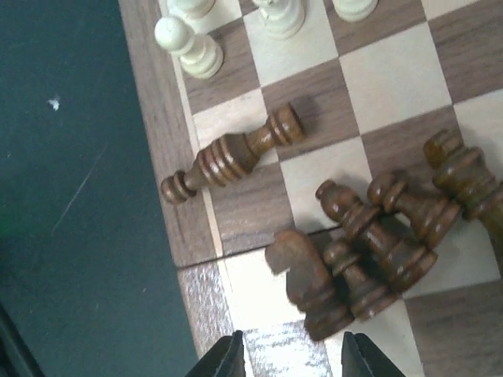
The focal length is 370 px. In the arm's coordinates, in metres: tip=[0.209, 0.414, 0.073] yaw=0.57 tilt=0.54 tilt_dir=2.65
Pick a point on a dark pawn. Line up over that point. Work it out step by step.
Dark pawn: pixel (432, 215)
Spot straight below the gripper: (312, 330)
Error right in the picture ≈ 0.036 m
Error up in the picture ≈ 0.036 m
Picture right, in the arm's axes = (cos(yaw), sin(yaw)) = (cos(0.57), sin(0.57)) = (0.842, 0.540)
Picture up, in the arm's axes = (-sin(yaw), cos(yaw)) = (-0.540, 0.842)
Move = error right × picture right + error up × picture up = 0.036 × (0.842, 0.540) + 0.036 × (-0.540, 0.842) = (0.011, 0.050) m
Goal = tip + move = (0.209, 0.414) + (0.011, 0.050) = (0.220, 0.464) m
Length of the move = √(0.011² + 0.050²) = 0.051 m
Already lined up (within 0.02 m)? 0.051 ≥ 0.02, so no
